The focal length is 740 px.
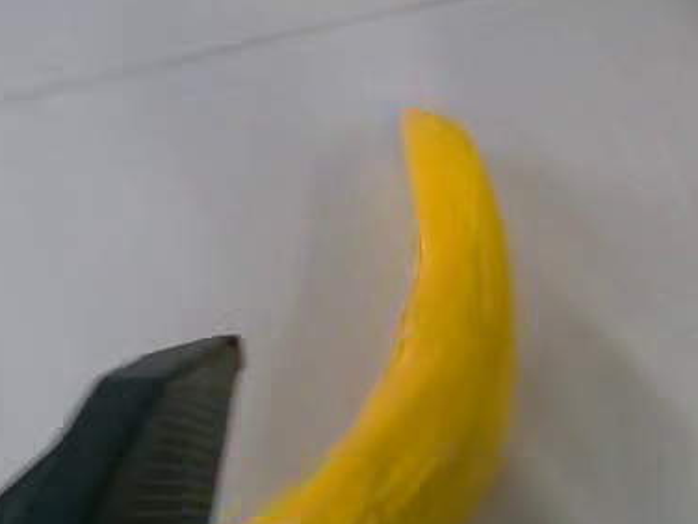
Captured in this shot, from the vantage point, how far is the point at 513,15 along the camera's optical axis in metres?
0.270

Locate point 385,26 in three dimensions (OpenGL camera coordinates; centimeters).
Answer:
(1.4, 8.5, -27.2)

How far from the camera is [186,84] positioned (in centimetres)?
25.9

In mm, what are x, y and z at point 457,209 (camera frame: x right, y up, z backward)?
(26, 13, -177)

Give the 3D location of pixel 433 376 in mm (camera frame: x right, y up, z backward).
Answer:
(17, -23, -147)

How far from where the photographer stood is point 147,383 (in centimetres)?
7.8

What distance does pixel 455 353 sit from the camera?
0.150m

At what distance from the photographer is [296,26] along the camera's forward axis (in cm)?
27.6

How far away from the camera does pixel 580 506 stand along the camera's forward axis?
0.501ft

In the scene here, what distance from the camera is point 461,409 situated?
145mm

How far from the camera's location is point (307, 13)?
0.921 feet

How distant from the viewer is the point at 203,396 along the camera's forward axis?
90 millimetres
